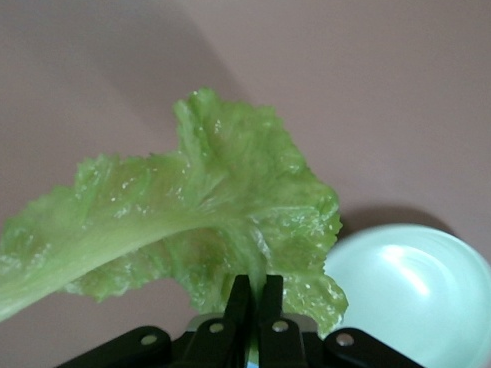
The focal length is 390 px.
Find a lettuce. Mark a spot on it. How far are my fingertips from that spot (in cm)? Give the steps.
Where the fingertips would meet: at (257, 312), depth ~ 16.4 cm
Lettuce: at (231, 204), depth ~ 14.8 cm
Forward = object depth - fingertip depth = 14.8 - 16.4 = -1.6 cm
Right of the fingertips ~ -0.9 cm
Down from the fingertips ~ -4.8 cm
Straight-line distance = sqrt(forward**2 + right**2 + down**2) = sqrt((-1.6)**2 + (-0.9)**2 + (-4.8)**2) = 5.1 cm
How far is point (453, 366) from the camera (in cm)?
38.5
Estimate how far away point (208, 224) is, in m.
0.146
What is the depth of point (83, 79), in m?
0.316
